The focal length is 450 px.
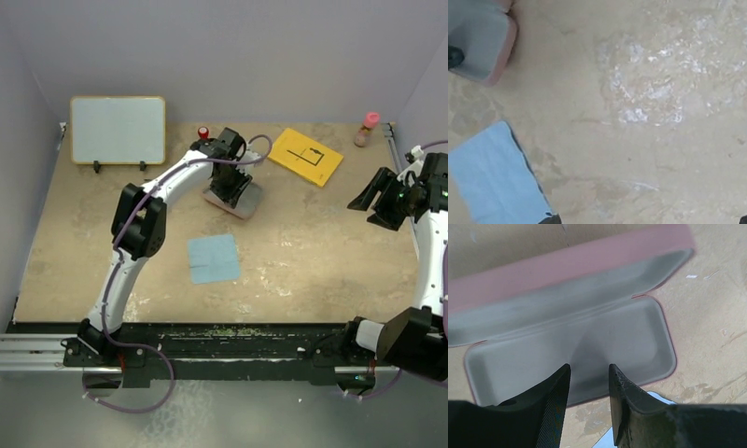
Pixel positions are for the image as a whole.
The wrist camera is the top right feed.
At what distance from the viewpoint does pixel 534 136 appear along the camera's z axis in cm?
46.6

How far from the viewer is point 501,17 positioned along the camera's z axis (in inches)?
17.48

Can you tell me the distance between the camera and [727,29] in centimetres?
32.3

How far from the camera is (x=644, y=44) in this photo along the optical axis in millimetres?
366

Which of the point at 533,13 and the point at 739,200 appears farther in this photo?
the point at 533,13

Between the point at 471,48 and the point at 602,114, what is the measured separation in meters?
0.16

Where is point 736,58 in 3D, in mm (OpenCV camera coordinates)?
(101, -39, 324)

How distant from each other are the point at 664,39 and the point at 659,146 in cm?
8.9

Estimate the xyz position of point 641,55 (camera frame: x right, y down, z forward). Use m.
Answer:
(0.036, -0.045, 0.370)

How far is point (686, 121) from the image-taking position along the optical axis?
0.36 m

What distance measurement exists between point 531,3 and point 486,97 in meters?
0.12

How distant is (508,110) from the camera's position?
0.48m

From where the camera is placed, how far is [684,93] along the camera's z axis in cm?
35.4

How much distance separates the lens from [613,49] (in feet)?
1.27

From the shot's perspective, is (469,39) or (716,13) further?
(469,39)

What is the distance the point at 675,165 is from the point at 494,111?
21.5 cm

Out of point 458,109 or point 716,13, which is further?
point 458,109

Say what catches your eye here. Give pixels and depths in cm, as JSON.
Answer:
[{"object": "cloth", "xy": [492, 178], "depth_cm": 52.2}]
